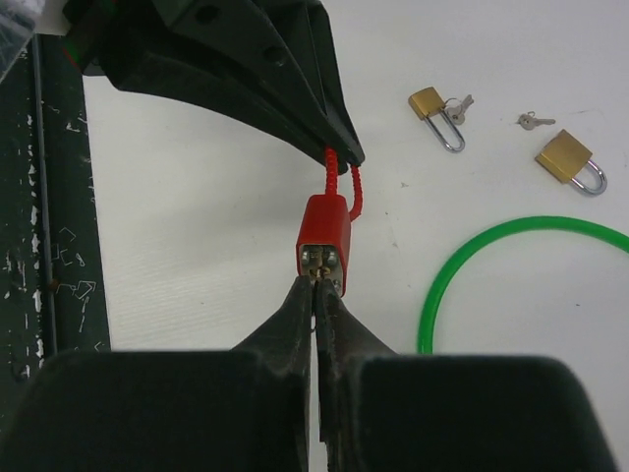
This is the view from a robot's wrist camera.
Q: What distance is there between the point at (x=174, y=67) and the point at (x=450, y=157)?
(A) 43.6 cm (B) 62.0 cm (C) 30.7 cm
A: (C)
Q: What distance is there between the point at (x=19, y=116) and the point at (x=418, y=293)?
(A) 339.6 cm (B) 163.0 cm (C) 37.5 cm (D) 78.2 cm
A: (C)
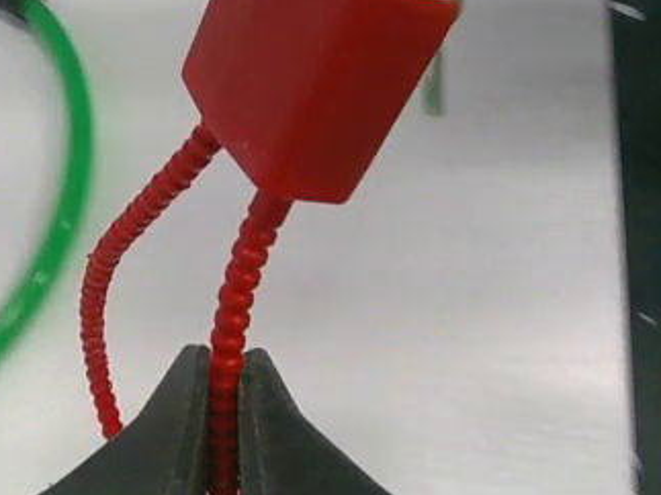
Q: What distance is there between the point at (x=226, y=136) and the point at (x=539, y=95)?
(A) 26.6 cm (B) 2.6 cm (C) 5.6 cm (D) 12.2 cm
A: (A)
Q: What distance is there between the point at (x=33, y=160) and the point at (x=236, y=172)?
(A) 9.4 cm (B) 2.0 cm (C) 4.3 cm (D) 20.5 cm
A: (A)
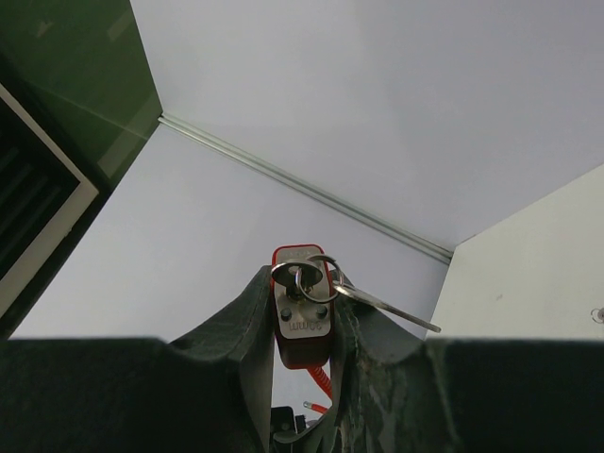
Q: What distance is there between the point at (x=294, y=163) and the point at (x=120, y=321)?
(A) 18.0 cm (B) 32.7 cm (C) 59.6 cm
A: (C)
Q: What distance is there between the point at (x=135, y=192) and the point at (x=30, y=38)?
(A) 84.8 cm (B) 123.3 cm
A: (B)
